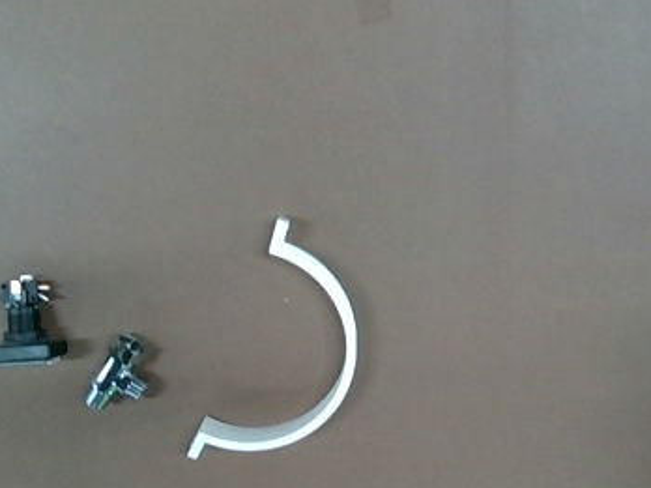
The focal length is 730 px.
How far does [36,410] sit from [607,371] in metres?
0.44

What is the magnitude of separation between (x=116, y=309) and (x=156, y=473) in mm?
135

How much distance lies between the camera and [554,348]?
1.787 feet

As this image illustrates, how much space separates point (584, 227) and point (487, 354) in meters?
0.12

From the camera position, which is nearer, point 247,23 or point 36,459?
point 247,23

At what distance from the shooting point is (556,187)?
52.6 cm

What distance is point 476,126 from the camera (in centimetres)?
52.1

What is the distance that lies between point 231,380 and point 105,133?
20.5 cm

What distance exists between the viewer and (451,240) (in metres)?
0.53

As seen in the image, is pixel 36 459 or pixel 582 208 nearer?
pixel 582 208

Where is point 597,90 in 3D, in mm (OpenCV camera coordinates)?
(195, -110, 515)

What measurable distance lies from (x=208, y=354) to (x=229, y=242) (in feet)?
0.29

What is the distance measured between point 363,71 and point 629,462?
0.36 meters

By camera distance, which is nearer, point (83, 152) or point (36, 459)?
point (83, 152)

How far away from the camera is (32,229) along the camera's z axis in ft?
1.77

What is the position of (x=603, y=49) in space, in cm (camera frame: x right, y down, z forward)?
(19.7, -13.8, 51.1)

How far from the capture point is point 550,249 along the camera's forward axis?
0.53m

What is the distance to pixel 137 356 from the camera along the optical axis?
545 millimetres

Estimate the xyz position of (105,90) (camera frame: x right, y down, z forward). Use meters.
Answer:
(-0.157, -0.109, 0.524)

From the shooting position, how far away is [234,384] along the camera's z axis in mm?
555

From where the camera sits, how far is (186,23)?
516 millimetres
